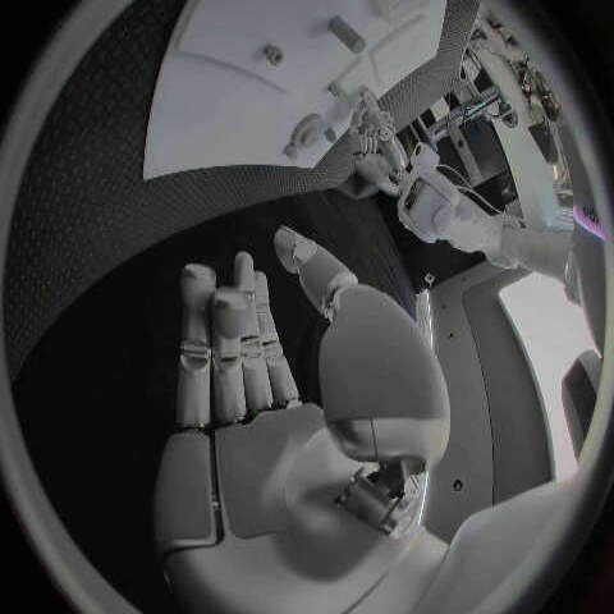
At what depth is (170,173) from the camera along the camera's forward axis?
0.132 m

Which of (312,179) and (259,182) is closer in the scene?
(259,182)

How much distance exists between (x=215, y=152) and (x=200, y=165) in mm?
22

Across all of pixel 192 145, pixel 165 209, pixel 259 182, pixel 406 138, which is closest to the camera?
pixel 192 145

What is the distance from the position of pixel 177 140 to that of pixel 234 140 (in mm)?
75

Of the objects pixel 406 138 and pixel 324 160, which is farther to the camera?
pixel 406 138

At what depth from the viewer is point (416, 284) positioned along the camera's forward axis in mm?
2493

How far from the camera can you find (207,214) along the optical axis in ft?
0.835

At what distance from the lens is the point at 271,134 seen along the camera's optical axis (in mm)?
197

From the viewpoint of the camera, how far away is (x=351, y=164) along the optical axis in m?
0.553

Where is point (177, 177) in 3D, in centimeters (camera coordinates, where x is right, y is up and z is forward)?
(-14.6, 12.1, 14.6)

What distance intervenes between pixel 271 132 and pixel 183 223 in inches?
6.82

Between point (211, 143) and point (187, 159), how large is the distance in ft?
0.100

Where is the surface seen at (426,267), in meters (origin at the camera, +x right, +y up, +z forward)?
(1.993, 0.490, 2.297)

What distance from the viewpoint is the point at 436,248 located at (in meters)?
2.074

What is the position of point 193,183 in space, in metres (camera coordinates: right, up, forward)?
(-0.142, 0.129, 0.176)

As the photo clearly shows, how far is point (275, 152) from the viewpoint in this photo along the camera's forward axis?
24.0 centimetres

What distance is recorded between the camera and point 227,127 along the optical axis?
0.454 feet

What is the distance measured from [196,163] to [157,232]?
0.103m

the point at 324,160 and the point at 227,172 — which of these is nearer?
the point at 227,172

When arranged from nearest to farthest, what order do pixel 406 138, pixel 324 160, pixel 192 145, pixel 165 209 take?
pixel 192 145, pixel 165 209, pixel 324 160, pixel 406 138

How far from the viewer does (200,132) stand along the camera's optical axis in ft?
0.395
